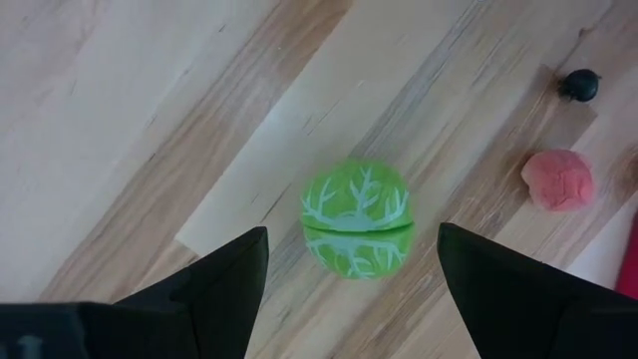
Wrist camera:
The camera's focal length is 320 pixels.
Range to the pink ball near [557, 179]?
152 mm.

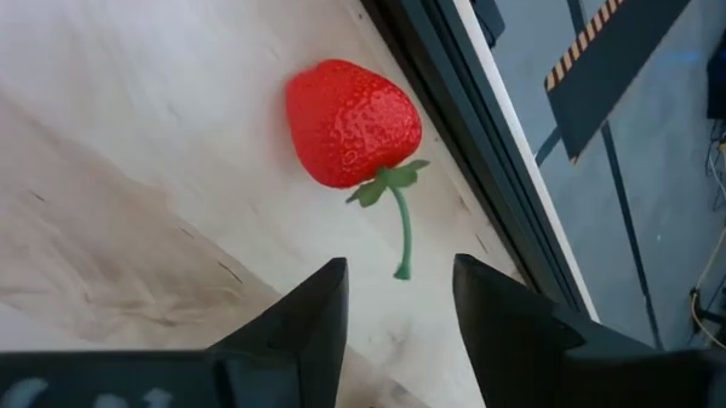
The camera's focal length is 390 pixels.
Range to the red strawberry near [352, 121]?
112 mm.

